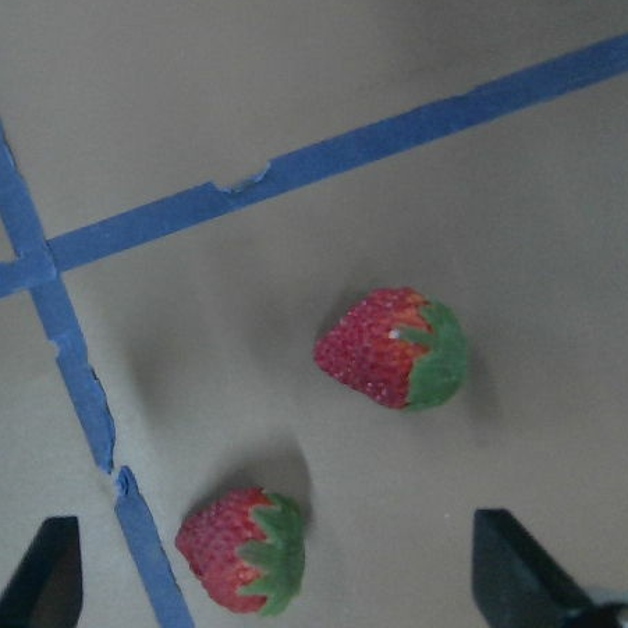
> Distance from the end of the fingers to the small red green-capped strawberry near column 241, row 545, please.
10 millimeters
